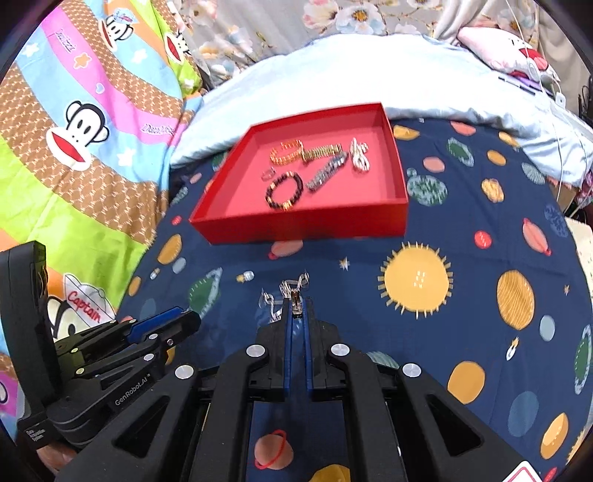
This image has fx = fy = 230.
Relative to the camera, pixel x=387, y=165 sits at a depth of 10.8 inches.
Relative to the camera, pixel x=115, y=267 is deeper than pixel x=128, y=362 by 10.3 inches.
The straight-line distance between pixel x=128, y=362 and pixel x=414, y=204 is 11.3 inches.
